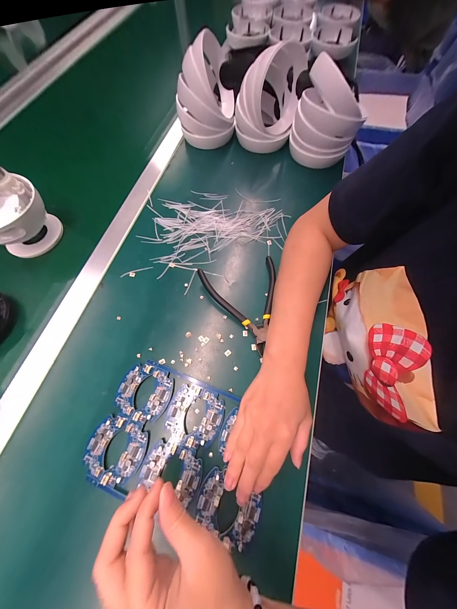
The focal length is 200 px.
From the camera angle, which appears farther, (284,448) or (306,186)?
(306,186)

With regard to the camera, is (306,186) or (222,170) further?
(306,186)

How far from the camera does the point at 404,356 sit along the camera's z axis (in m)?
0.20

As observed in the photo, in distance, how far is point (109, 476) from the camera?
0.22 metres

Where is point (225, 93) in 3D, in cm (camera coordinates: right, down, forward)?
(-0.6, -45.2, 43.4)

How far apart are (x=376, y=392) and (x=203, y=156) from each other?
52.4 cm

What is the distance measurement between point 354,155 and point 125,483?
2.443 ft

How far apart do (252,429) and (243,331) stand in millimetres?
120

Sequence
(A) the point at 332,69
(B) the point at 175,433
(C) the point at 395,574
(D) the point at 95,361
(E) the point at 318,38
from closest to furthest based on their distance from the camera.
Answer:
(B) the point at 175,433 < (D) the point at 95,361 < (C) the point at 395,574 < (A) the point at 332,69 < (E) the point at 318,38

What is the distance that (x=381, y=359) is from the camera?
21.4 cm

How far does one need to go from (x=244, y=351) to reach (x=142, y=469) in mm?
174

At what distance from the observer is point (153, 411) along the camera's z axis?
247 millimetres

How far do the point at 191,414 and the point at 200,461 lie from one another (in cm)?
4.9

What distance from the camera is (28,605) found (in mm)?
197

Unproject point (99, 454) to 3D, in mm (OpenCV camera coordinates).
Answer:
(-148, 172, 233)

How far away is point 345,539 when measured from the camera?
334 millimetres

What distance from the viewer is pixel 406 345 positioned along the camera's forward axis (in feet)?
0.65

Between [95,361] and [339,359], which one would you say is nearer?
[95,361]

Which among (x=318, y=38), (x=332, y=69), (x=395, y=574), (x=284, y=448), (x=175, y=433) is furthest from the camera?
(x=318, y=38)

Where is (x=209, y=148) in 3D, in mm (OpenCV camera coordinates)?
(-42, -345, 450)

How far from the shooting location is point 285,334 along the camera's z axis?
0.24m

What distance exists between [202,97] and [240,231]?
0.816ft

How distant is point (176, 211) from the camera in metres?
0.37
